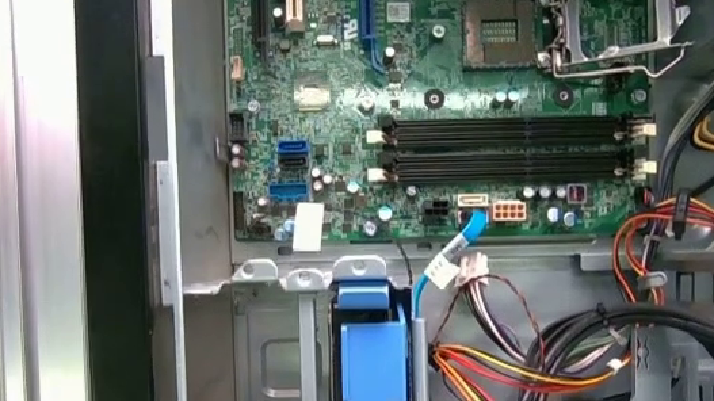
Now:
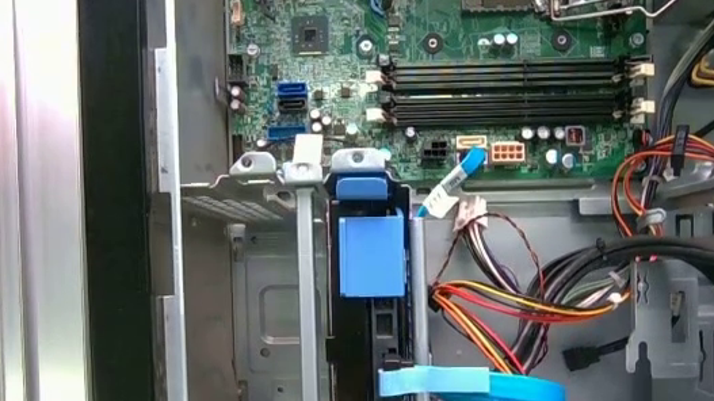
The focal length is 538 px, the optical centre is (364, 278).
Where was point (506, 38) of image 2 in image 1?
[507, 95]
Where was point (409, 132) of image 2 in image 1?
[411, 191]
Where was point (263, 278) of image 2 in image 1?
[265, 332]
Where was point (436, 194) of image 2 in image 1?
[438, 262]
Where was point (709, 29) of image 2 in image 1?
[711, 87]
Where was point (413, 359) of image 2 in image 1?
out of view
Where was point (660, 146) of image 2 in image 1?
[661, 209]
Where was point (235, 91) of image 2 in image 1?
[235, 149]
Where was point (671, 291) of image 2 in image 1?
[671, 355]
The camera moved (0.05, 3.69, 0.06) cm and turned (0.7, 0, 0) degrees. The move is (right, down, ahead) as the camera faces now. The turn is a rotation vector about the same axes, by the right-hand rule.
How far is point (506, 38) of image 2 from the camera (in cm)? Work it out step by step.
Match in image 1: (507, 95)
Lens distortion: small
Corrected for the turn = (507, 95) rotated by (-0.7, 0, 0) degrees = (506, 102)
Disparity in y = 102 − 38 = 64 px
Pixels from centre = 102 − 278 = -176 px
Depth = (focal length × move down − pixels from centre × move ahead) ÷ disparity = (538 × 3.69 − (-176) × 0.06) ÷ 64 = (1985.22 − (-10.56)) ÷ 64 = 1995.78 ÷ 64 = 31.2 cm
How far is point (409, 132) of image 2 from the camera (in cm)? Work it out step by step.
Match in image 1: (411, 191)
Lens distortion: small
Corrected for the turn = (411, 191) rotated by (-0.7, 0, 0) degrees = (411, 198)
Disparity in y = 198 − 132 = 66 px
Pixels from centre = 198 − 278 = -80 px
Depth = (focal length × move down − pixels from centre × move ahead) ÷ disparity = (538 × 3.69 − (-80) × 0.06) ÷ 66 = (1985.22 − (-4.8)) ÷ 66 = 1990.02 ÷ 66 = 30.2 cm
